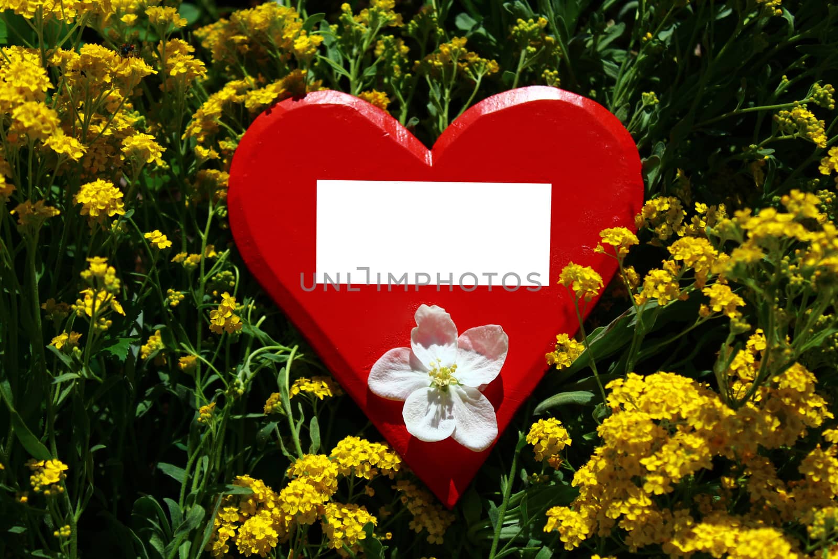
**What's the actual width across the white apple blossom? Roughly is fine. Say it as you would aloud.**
four centimetres

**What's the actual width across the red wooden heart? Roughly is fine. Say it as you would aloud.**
thirteen centimetres

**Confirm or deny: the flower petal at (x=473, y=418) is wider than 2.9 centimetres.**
nope

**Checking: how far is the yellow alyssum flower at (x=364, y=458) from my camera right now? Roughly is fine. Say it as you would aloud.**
thirty-four centimetres

